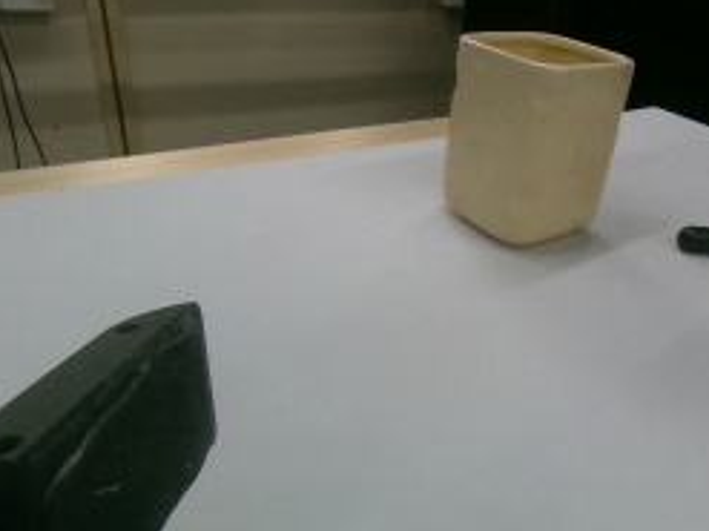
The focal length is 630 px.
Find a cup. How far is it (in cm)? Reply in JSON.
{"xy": [541, 84], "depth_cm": 32.0}
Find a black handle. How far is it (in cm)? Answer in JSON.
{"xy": [701, 239], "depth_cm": 39.1}
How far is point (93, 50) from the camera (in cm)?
129.2
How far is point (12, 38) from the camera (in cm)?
119.2
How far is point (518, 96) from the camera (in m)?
0.328
